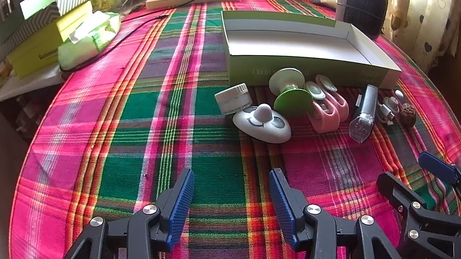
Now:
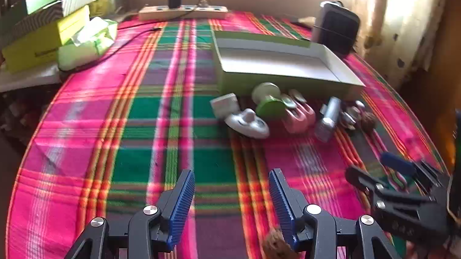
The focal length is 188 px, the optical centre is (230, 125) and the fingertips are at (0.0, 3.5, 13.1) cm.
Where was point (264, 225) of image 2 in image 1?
out of view
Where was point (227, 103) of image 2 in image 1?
[236, 96]
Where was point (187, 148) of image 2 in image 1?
[185, 156]
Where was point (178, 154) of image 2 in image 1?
[173, 163]
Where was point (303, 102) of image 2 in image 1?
[334, 91]
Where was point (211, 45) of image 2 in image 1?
[222, 28]
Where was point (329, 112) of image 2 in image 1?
[365, 104]
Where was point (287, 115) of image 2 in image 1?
[314, 109]
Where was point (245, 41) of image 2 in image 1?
[259, 21]
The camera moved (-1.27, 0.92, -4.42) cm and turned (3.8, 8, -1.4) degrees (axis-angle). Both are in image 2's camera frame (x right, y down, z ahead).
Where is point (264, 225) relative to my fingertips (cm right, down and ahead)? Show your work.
In image 1: out of view, so can't triangulate
Depth ~ 13.1 cm
Right of the camera ~ 2.6 cm
Down from the camera ~ 7.9 cm
Offset = (right, down, depth) - fingertips = (2.6, 7.9, 13.1) - (0.0, 3.5, 13.1) = (2.6, 4.4, 0.0) cm
Would closing now pinch that exact spot? no
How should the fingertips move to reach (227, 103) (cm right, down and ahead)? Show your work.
In image 1: (236, 96)
Lens distortion: small
With the camera's turn undone = (236, 96) rotated by (-3.8, -8, 1.4) degrees = (210, 108)
Parallax in x = 210 - 227 = -17 px
Pixels from centre = 210 - 230 = -20 px
Depth = (focal length * move right - pixels from centre * move ahead) / parallax = (188 * (-1.27) - (-20) * (-4.42)) / (-17) = (-238.76 - 88.4) / (-17) = -327.16 / (-17) = 19.2 cm
Right of the camera = (x - centre x) * depth / focal length = (227 - 230) * 19.2 / 188 = -0.3 cm
Down from the camera = (y - centre y) * depth / focal length = (103 - 125) * 19.2 / 188 = -2.2 cm
Offset = (right, down, depth) - fingertips = (-0.3, -2.2, 19.2) - (0.0, 3.5, 13.1) = (-0.3, -5.7, 6.1) cm
Would closing now pinch that exact spot? no
